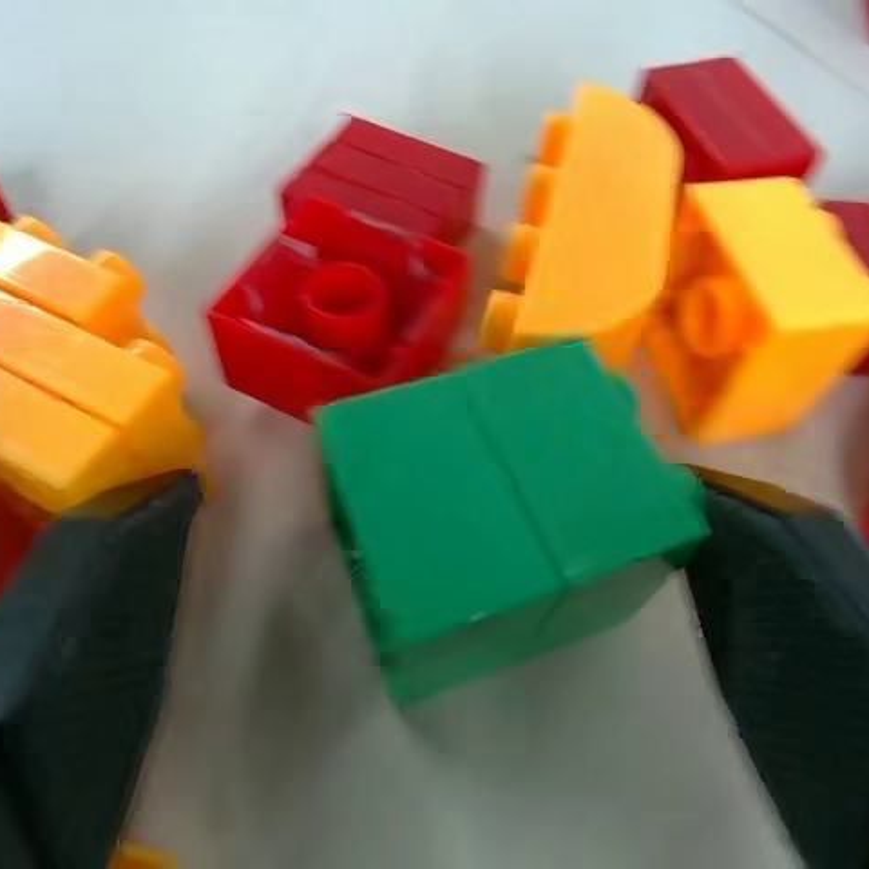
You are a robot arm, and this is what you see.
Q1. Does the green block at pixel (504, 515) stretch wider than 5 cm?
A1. no

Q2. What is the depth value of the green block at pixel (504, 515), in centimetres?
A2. 8

